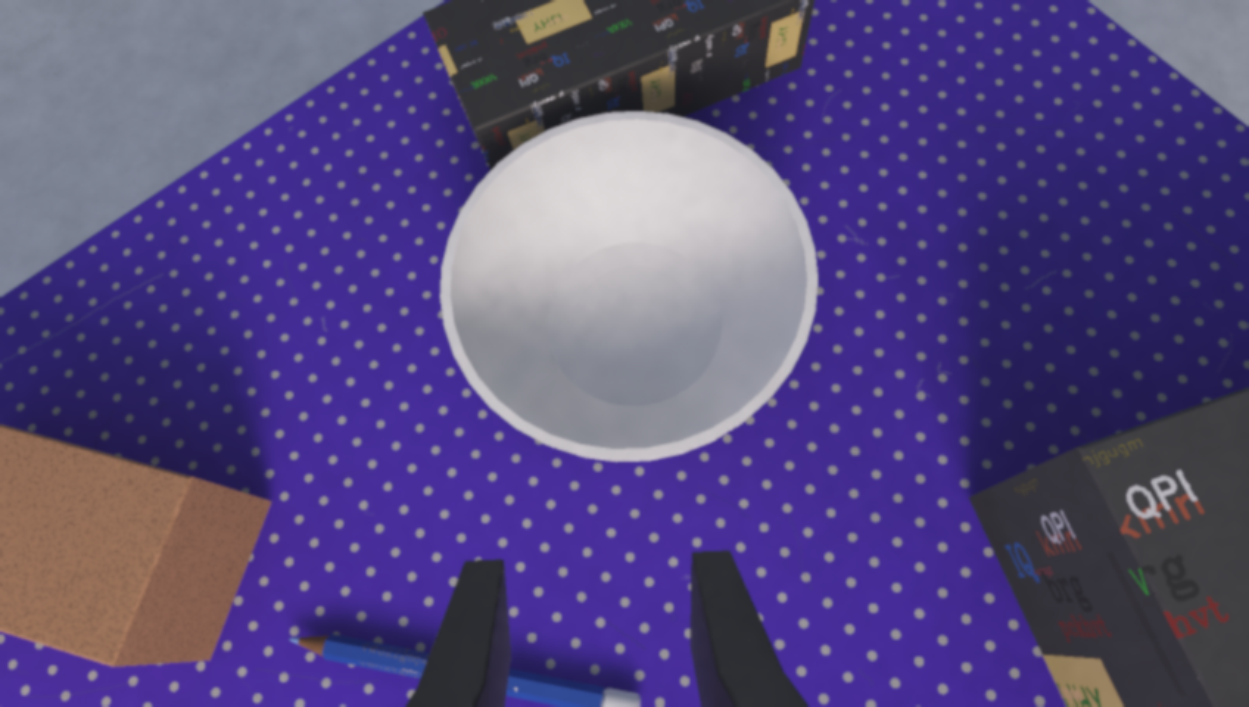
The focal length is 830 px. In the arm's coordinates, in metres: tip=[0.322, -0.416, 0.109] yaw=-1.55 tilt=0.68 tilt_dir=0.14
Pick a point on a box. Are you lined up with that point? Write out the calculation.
Box: pixel (117, 553)
Spot straight below the gripper: (646, 618)
Error right in the image ~ -0.146 m
Error up in the image ~ 0.023 m
Image right, in the arm's axes = (cos(yaw), sin(yaw)) = (cos(-1.55), sin(-1.55)) = (0.021, -1.000)
Image up, in the arm's axes = (-sin(yaw), cos(yaw)) = (1.000, 0.021)
Move = error right * image right + error up * image up = -0.146 * (0.021, -1.000) + 0.023 * (1.000, 0.021) = (0.020, 0.146) m
New position = tip + move = (0.322, -0.416) + (0.020, 0.146) = (0.342, -0.270) m
Length of the move = sqrt(0.020**2 + 0.146**2) = 0.147 m
Lined up (within 0.02 m)? 0.147 >= 0.02, so no
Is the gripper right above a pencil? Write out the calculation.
Pencil: pixel (416, 660)
Spot straight below the gripper: (646, 618)
Error right in the image ~ -0.072 m
Error up in the image ~ -0.010 m
Image right, in the arm's axes = (cos(yaw), sin(yaw)) = (cos(-1.55), sin(-1.55)) = (0.021, -1.000)
Image up, in the arm's axes = (-sin(yaw), cos(yaw)) = (1.000, 0.021)
Move = error right * image right + error up * image up = -0.072 * (0.021, -1.000) + (-0.010) * (1.000, 0.021) = (-0.012, 0.072) m
New position = tip + move = (0.322, -0.416) + (-0.012, 0.072) = (0.310, -0.344) m
Length of the move = sqrt((-0.012)**2 + 0.072**2) = 0.073 m
Lined up (within 0.02 m)? 0.073 >= 0.02, so no
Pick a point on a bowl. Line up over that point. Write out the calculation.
Bowl: pixel (629, 286)
Spot straight below the gripper: (646, 618)
Error right in the image ~ -0.001 m
Error up in the image ~ 0.114 m
Image right, in the arm's axes = (cos(yaw), sin(yaw)) = (cos(-1.55), sin(-1.55)) = (0.021, -1.000)
Image up, in the arm's axes = (-sin(yaw), cos(yaw)) = (1.000, 0.021)
Move = error right * image right + error up * image up = -0.001 * (0.021, -1.000) + 0.114 * (1.000, 0.021) = (0.114, 0.003) m
New position = tip + move = (0.322, -0.416) + (0.114, 0.003) = (0.436, -0.413) m
Length of the move = sqrt(0.114**2 + 0.003**2) = 0.114 m
Lined up already (within 0.02 m)? 0.114 >= 0.02, so no
